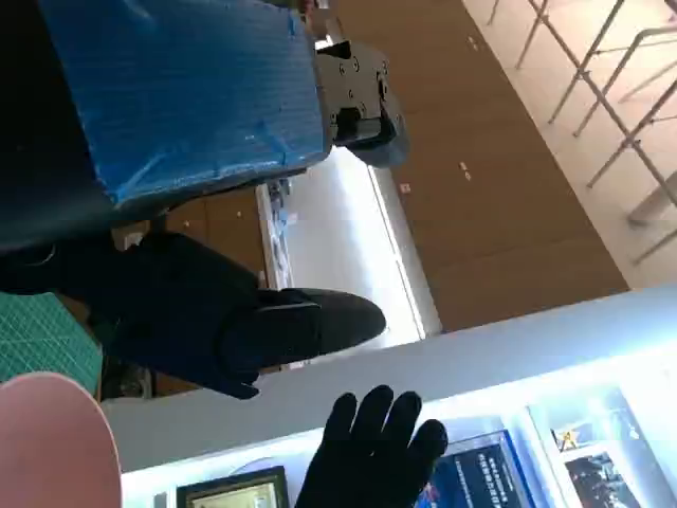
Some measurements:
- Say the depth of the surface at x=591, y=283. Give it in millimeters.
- approx. 1821 mm
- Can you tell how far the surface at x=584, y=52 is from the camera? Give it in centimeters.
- approx. 279.6 cm
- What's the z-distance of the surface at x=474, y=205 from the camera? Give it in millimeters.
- approx. 2037 mm
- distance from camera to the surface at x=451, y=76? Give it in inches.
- approx. 97.2 in
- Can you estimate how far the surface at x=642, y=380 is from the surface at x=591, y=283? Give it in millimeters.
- approx. 776 mm
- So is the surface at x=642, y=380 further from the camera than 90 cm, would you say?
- yes
